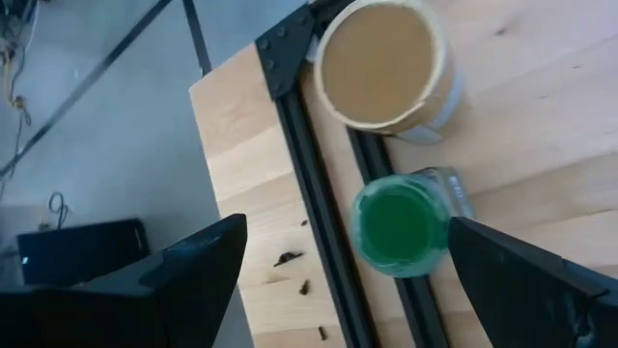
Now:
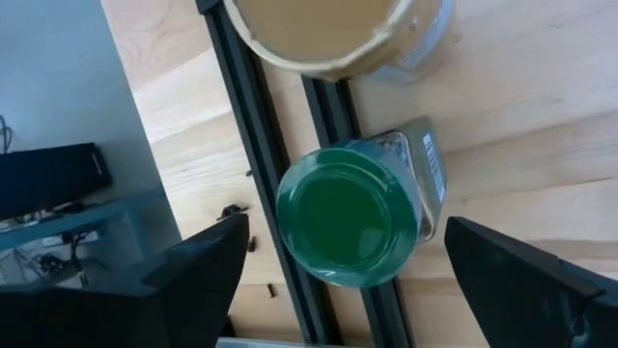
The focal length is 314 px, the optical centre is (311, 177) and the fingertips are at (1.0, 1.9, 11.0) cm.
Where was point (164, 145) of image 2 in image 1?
[229, 203]
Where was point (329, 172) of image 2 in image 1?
[385, 192]
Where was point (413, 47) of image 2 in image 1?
[438, 113]
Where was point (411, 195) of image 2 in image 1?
[446, 204]
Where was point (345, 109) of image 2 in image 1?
[385, 163]
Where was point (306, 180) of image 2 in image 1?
[368, 200]
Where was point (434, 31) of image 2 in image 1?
[450, 103]
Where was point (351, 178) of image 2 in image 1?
[402, 194]
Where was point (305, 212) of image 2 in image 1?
[371, 222]
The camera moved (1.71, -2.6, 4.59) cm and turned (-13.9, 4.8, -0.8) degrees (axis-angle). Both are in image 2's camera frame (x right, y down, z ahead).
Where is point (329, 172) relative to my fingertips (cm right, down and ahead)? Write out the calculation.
In image 1: (385, 192)
Lens distortion: small
Without the rotation = (385, 192) rotated by (13.9, -4.8, 0.8) degrees = (359, 116)
Shift in y = 116 − 172 = -56 px
Pixels from centre = 116 − 177 = -61 px
Depth = (focal length × move down − pixels from centre × move ahead) ÷ shift = (314 × (-2.6) − (-61) × 4.59) ÷ (-56) = (-816.4 − (-279.99)) ÷ (-56) = -536.41 ÷ (-56) = 9.6 cm
Right of the camera = (x − centre x) × depth ÷ focal length = (329 − 311) × 9.6 ÷ 314 = 0.6 cm
Down from the camera = (y − centre y) × depth ÷ focal length = (172 − 177) × 9.6 ÷ 314 = -0.2 cm
From the fingertips = (right, down, depth) − fingertips = (0.6, -0.2, 9.6) − (1.0, 1.9, 11.0) = (-0.4, -2.1, -1.4) cm
Between the fingers? no
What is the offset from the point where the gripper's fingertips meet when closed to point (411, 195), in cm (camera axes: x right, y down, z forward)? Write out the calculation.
In image 1: (446, 204)
Lens distortion: small
Without the rotation = (446, 204) rotated by (13.9, -4.8, 0.8) degrees = (417, 129)
Shift in y = 129 − 195 = -66 px
Pixels from centre = 129 − 177 = -48 px
Depth = (focal length × move down − pixels from centre × move ahead) ÷ shift = (314 × (-2.6) − (-48) × 4.59) ÷ (-66) = (-816.4 − (-220.32)) ÷ (-66) = -596.08 ÷ (-66) = 9.0 cm
Right of the camera = (x − centre x) × depth ÷ focal length = (411 − 311) × 9.0 ÷ 314 = 2.9 cm
Down from the camera = (y − centre y) × depth ÷ focal length = (195 − 177) × 9.0 ÷ 314 = 0.5 cm
From the fingertips = (right, down, depth) − fingertips = (2.9, 0.5, 9.0) − (1.0, 1.9, 11.0) = (1.9, -1.4, -2.0) cm
Between the fingers? no
